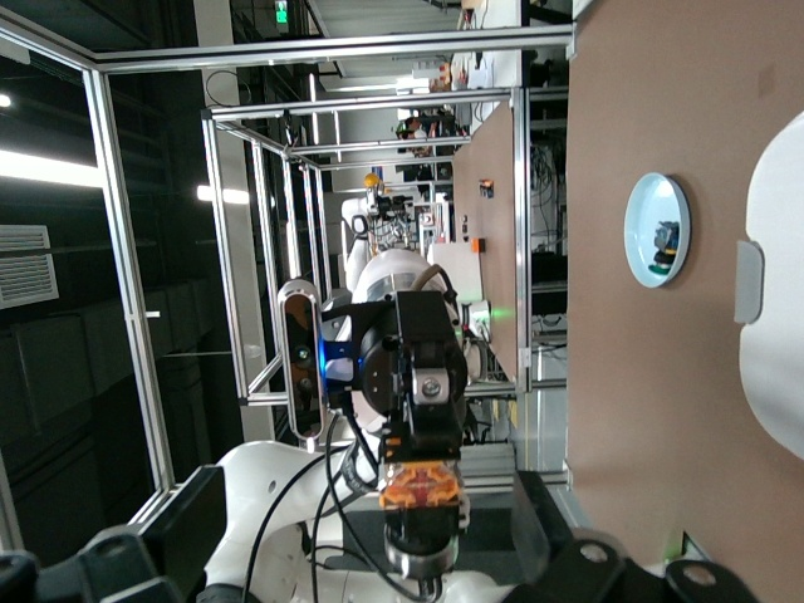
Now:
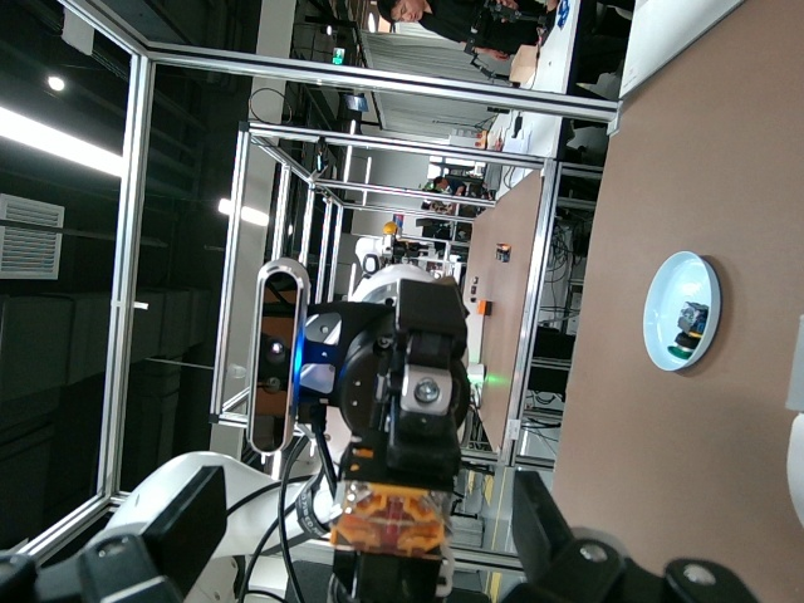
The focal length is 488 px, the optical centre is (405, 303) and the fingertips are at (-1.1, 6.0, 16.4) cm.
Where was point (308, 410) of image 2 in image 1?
[336, 397]
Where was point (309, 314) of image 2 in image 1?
[324, 320]
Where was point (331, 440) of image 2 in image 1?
[359, 416]
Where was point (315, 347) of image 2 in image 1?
[333, 345]
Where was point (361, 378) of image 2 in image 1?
[377, 370]
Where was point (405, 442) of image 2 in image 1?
[421, 431]
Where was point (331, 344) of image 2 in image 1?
[345, 341]
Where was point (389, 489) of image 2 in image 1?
[416, 464]
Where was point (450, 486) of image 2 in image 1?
[458, 453]
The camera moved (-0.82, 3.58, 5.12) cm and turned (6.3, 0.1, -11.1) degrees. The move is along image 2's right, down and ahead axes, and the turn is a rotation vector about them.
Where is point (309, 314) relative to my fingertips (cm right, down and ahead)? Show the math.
In image 1: (324, 320)
Lens distortion: small
Corrected for the turn = (324, 320) rotated by (-6.3, -0.1, 11.1) degrees = (315, 358)
Parallax in y = 358 - 314 = 44 px
Pixels from centre = 358 - 303 = 55 px
Depth = (focal length · move down - pixels from centre · move ahead) / parallax = (488 · 3.58 - 55 · 5.12) / 44 = (1747.04 - 281.6) / 44 = 1465.44 / 44 = 33.3 cm
Right of the camera = (x - centre x) · depth / focal length = (309 - 405) · 33.3 / 488 = -6.6 cm
Down from the camera = (y - centre y) · depth / focal length = (314 - 303) · 33.3 / 488 = 0.8 cm
Offset = (right, down, depth) - fingertips = (-6.6, 0.8, 33.3) - (-1.1, 6.0, 16.4) = (-5.5, -5.2, 16.9) cm
Would the fingertips close on that exact spot? no
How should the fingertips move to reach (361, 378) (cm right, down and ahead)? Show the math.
In image 1: (377, 370)
Lens distortion: small
Corrected for the turn = (377, 370) rotated by (-6.3, -0.1, 11.1) degrees = (358, 418)
Parallax in y = 418 - 378 = 40 px
Pixels from centre = 418 - 303 = 115 px
Depth = (focal length · move down - pixels from centre · move ahead) / parallax = (488 · 3.58 - 115 · 5.12) / 40 = (1747.04 - 588.8) / 40 = 1158.24 / 40 = 29.0 cm
Right of the camera = (x - centre x) · depth / focal length = (361 - 405) · 29.0 / 488 = -2.6 cm
Down from the camera = (y - centre y) · depth / focal length = (378 - 303) · 29.0 / 488 = 4.5 cm
Offset = (right, down, depth) - fingertips = (-2.6, 4.5, 29.0) - (-1.1, 6.0, 16.4) = (-1.5, -1.5, 12.6) cm
Would the fingertips close on that exact spot? no
